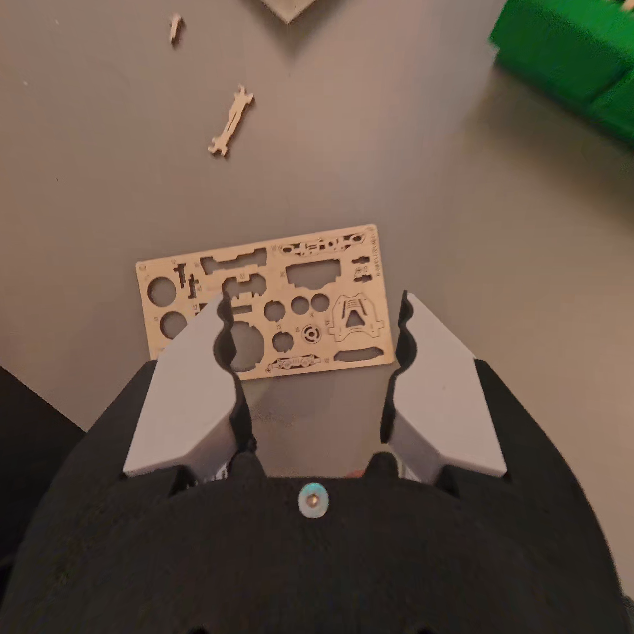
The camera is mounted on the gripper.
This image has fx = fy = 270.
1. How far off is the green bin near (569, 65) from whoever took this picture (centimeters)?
12.8
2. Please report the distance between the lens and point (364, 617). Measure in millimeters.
37
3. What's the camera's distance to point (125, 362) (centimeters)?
19.2
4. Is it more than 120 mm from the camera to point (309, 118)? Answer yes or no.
Yes
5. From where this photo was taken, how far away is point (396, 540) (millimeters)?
45
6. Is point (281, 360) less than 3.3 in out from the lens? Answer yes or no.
No
